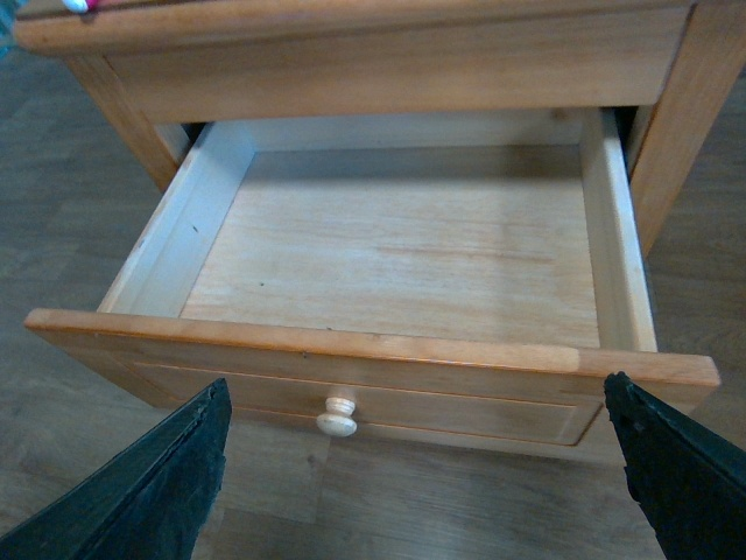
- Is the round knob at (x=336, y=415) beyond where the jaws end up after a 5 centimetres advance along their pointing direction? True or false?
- true
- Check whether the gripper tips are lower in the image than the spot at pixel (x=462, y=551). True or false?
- False.
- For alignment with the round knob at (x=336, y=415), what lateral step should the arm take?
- Roughly 31 millimetres to the left.
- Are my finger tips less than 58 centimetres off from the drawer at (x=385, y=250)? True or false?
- true
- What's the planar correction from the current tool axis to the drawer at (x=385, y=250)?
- Move the gripper 1 millimetre to the right and 106 millimetres down.
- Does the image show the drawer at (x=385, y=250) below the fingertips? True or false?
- False.
